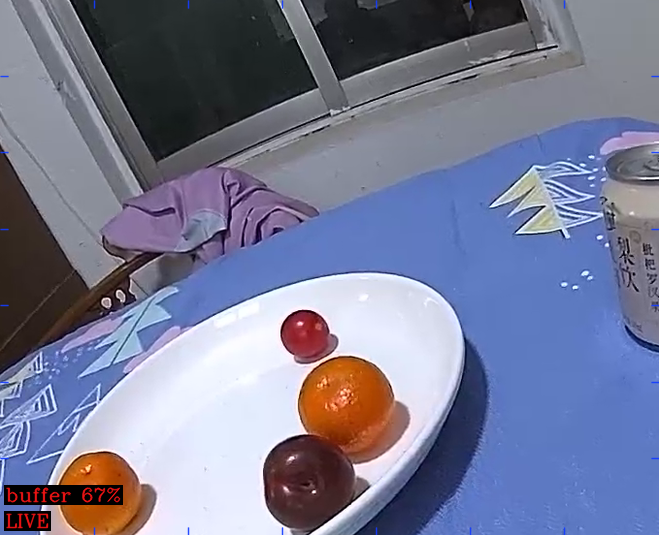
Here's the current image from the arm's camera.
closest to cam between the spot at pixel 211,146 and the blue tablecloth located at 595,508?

the blue tablecloth located at 595,508

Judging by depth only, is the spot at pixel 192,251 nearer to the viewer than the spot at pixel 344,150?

yes

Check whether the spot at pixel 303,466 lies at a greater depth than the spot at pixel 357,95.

no

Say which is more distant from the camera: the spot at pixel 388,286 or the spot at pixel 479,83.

the spot at pixel 479,83

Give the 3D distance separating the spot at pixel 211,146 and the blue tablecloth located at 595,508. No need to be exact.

151 centimeters

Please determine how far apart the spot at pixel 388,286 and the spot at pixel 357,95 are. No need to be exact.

119 centimeters

